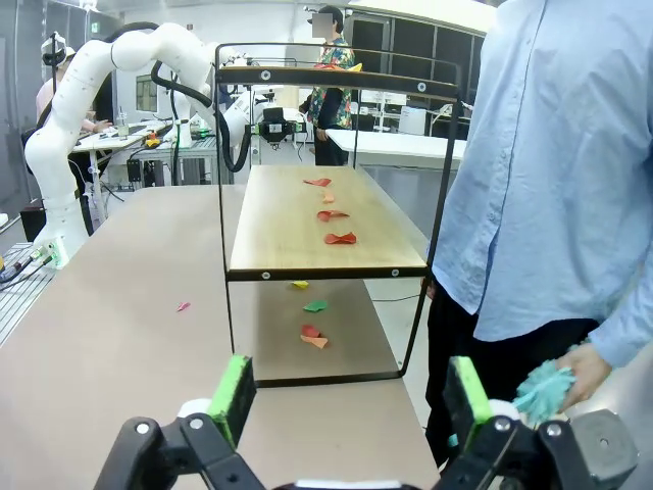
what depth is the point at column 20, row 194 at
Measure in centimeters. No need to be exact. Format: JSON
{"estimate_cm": 299}
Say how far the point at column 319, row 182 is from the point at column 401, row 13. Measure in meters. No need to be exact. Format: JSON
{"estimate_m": 6.19}
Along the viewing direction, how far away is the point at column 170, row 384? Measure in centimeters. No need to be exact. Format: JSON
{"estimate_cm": 41}
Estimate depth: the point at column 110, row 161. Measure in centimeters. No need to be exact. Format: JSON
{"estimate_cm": 242}
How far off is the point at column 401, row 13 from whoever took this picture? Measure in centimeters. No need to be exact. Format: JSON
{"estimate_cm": 521}
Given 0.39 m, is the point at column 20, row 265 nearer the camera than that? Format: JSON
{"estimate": false}
